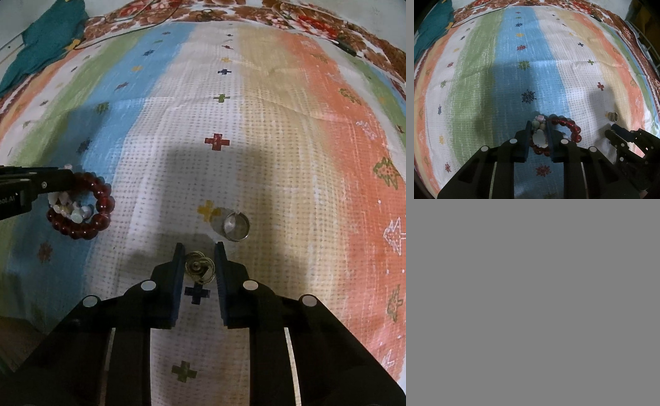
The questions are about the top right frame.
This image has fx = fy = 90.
Now find how far point (466, 115) is from the striped cloth near (506, 68). Report lengths in mm. Digits only.
104
Now find how far point (559, 122) is from point (472, 138). Report lengths in mm. Digits only.
135
Now find how far point (475, 112) is from point (582, 98). Report lengths in mm. Digits only.
174
Now find how far point (473, 92) is from point (560, 124). Report lengths in mm. Digits only.
149
depth of point (466, 115)
Report lengths in mm. Digits only.
118
What is the depth value of the striped cloth near (506, 68) in mm? Digits only.
152
